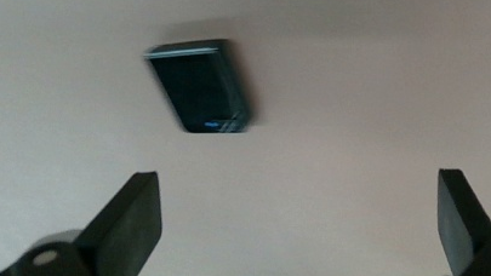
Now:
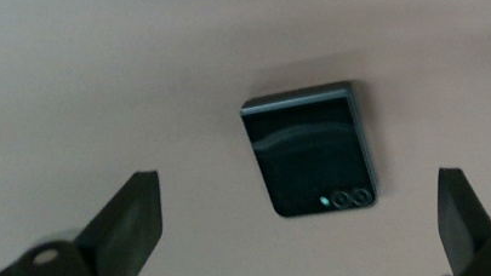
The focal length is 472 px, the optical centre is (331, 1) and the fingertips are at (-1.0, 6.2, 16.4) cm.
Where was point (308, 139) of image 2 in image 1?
[192, 80]
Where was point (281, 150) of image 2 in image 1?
[177, 86]
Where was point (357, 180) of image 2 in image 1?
[227, 113]
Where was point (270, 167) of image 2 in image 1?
[172, 97]
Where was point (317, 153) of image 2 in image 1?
[199, 91]
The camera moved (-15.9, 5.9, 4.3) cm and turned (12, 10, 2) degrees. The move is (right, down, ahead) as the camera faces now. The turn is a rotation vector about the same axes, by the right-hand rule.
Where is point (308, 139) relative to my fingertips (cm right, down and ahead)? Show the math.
Match in image 1: (192, 80)
Lens distortion: small
Without the rotation = (192, 80) rotated by (-12, -10, -2) degrees = (89, 205)
Disparity in x = 89 - 308 = -219 px
Pixels from centre = 89 - 331 = -242 px
Depth = (focal length * move right - pixels from centre * move ahead) / disparity = (472 * (-15.9) - (-242) * 4.3) / (-219) = (-7504.8 - (-1040.6)) / (-219) = -6464.2 / (-219) = 29.5 cm
Right of the camera = (x - centre x) * depth / focal length = (308 - 331) * 29.5 / 472 = -1.4 cm
Down from the camera = (y - centre y) * depth / focal length = (139 - 1) * 29.5 / 472 = 8.6 cm
Offset = (right, down, depth) - fingertips = (-1.4, 8.6, 29.5) - (-1.0, 6.2, 16.4) = (-0.4, 2.4, 13.1) cm
If I closed now, would that point be between the fingertips? no
